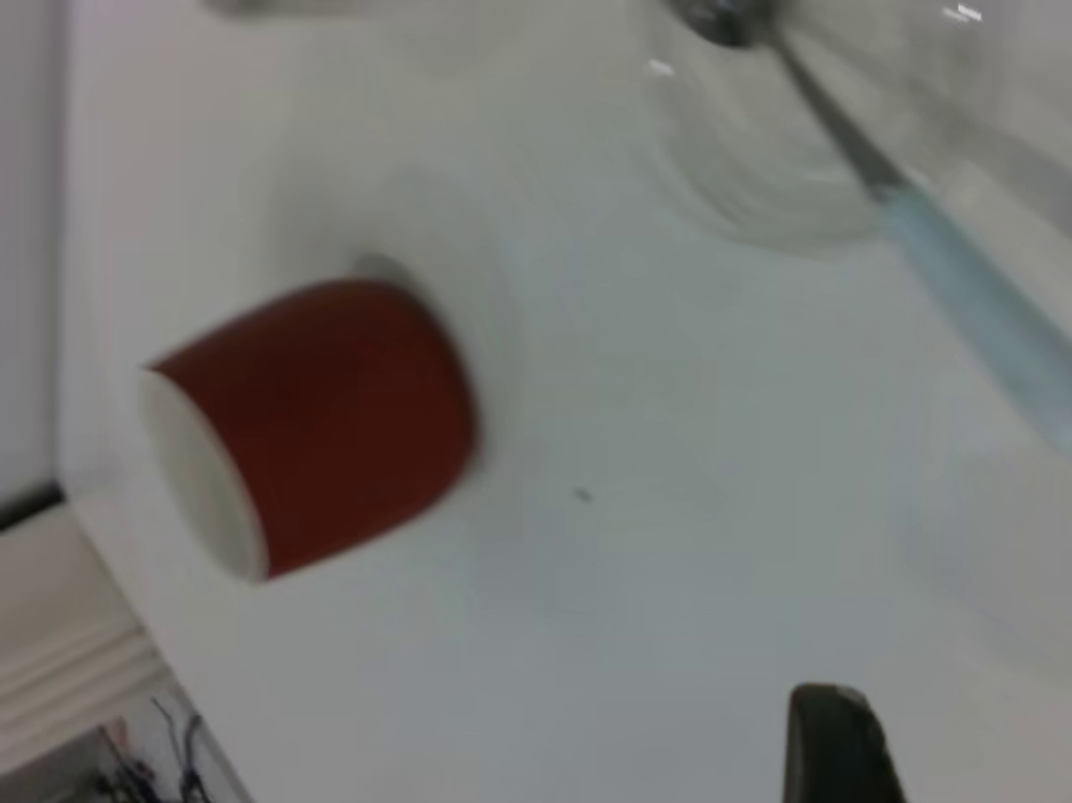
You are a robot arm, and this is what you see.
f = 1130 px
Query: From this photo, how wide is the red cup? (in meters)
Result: 0.11 m
